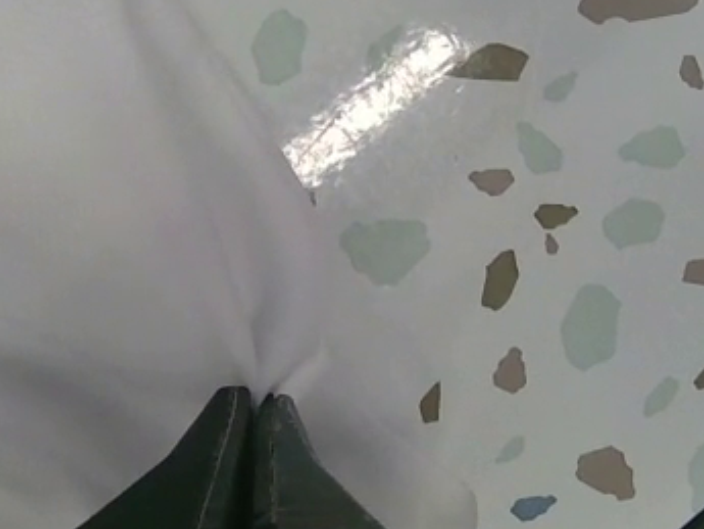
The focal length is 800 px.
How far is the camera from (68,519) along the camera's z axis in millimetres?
164

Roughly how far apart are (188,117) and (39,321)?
0.161 feet

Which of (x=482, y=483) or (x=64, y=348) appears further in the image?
(x=482, y=483)

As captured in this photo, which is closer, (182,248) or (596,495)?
(182,248)

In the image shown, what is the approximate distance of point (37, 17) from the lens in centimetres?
13.9

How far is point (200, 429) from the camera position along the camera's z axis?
0.117m

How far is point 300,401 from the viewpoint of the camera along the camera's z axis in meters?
0.174

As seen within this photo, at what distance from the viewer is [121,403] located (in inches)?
6.27

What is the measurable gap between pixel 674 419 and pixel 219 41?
0.146 meters

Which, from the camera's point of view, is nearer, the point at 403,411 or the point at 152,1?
the point at 152,1

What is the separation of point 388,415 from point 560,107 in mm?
78

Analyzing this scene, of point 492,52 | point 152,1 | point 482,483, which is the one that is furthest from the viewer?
point 482,483

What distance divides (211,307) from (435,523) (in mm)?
80

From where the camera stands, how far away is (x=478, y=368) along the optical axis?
18.6 centimetres

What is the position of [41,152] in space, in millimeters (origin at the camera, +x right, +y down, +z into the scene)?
(-57, -21, 143)

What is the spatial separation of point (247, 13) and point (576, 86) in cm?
7.3

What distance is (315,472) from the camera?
0.331ft

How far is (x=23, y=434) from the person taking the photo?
0.156m

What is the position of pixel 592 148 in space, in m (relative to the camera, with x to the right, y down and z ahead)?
(0.053, -0.026, 0.181)

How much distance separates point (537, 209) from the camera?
181 millimetres

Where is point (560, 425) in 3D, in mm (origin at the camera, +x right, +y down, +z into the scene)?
(50, 39, 197)

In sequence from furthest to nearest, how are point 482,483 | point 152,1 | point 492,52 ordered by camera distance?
point 482,483
point 492,52
point 152,1
